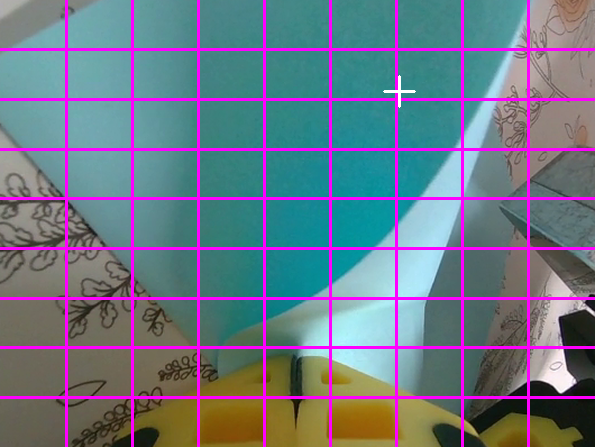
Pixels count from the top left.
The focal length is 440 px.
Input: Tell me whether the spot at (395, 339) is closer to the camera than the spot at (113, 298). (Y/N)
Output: N.
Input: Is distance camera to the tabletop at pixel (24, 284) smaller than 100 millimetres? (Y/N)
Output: Y.
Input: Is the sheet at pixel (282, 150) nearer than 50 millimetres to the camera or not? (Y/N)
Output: N.
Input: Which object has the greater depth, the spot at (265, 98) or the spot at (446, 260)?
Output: Comparing the spot at (265, 98) with the spot at (446, 260), the object at greater depth is the spot at (446, 260).
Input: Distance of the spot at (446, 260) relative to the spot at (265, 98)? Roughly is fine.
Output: Straight-line distance, the spot at (265, 98) to the spot at (446, 260): 81 millimetres.
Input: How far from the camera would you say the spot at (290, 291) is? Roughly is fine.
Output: From where the picture was taken, the spot at (290, 291) is about 82 millimetres away.
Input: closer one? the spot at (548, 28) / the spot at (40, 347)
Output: In the depth comparison of the spot at (548, 28) and the spot at (40, 347), the closer one is the spot at (40, 347).
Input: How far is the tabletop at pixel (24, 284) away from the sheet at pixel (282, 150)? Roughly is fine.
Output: distance from the tabletop at pixel (24, 284) to the sheet at pixel (282, 150) is roughly 44 millimetres
